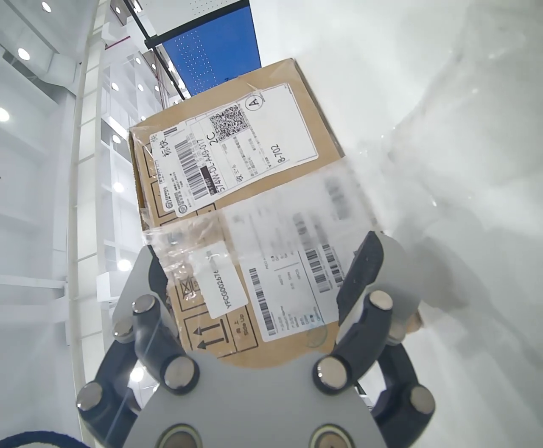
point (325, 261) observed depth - 13.6 cm
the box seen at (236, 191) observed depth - 15.6 cm
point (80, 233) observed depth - 334.9 cm
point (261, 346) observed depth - 13.9 cm
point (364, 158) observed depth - 12.1 cm
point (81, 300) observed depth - 307.4 cm
